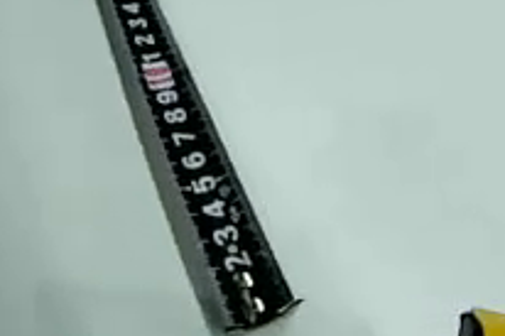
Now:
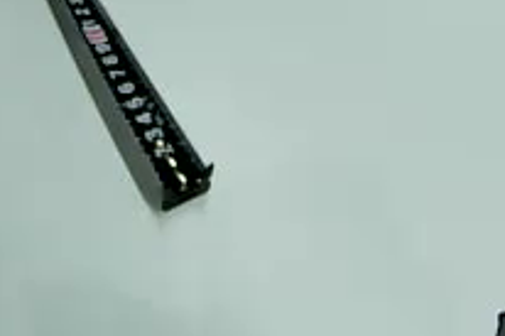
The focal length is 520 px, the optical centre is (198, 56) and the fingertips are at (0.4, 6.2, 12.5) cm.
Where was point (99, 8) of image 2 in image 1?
[159, 19]
